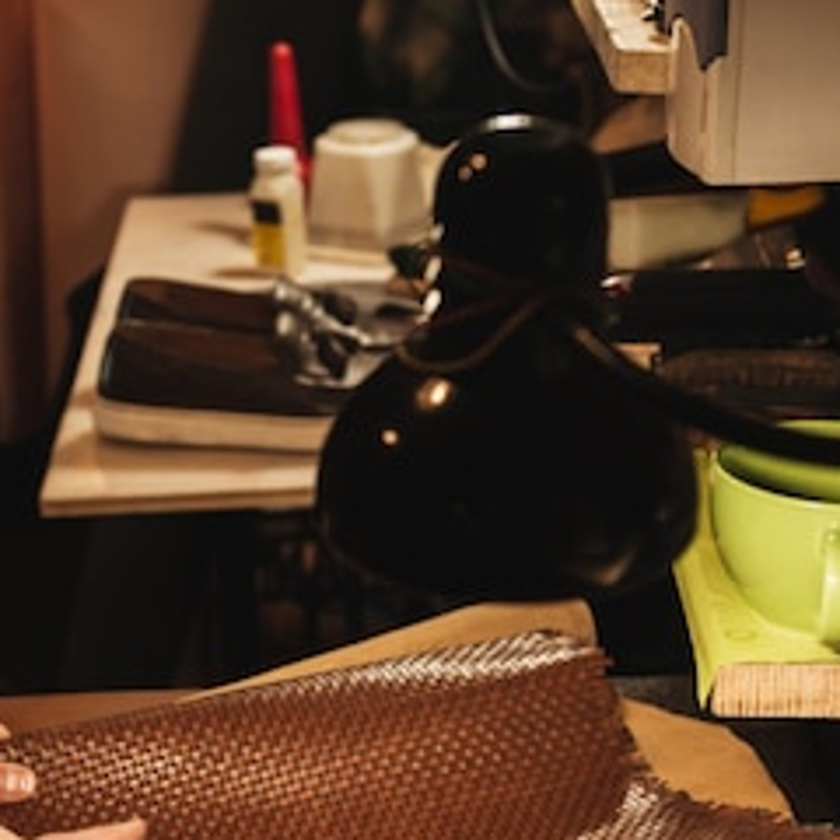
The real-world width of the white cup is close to 9 centimeters.
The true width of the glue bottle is 4 centimeters.
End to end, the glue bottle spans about 9 centimeters.
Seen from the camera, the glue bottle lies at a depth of 226 centimeters.
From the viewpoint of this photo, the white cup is 227 centimeters away.
